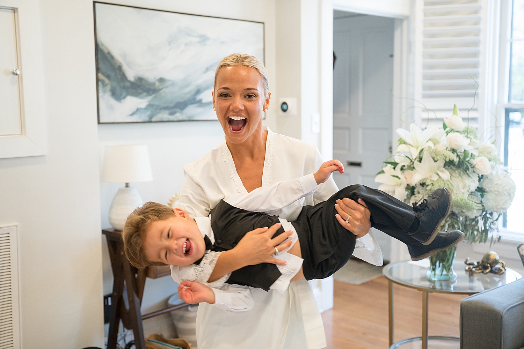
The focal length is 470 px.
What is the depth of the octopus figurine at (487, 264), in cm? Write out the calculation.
Edge pixels: (464, 262), (505, 264)
True size ≈ 23.1 cm
Size in pixels = √((505 − 464)² + (264 − 262)²) = 41 px
Depth = focal length × true size ÷ size in pixels = 470 × 23.1 ÷ 41 = 264.8 cm
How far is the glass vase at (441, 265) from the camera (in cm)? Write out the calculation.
Edge pixels: (449, 247), (449, 280)
True size ≈ 17.4 cm
Size in pixels = 280 − 247 = 33 px
Depth = focal length × true size ÷ size in pixels = 470 × 17.4 ÷ 33 = 247.8 cm
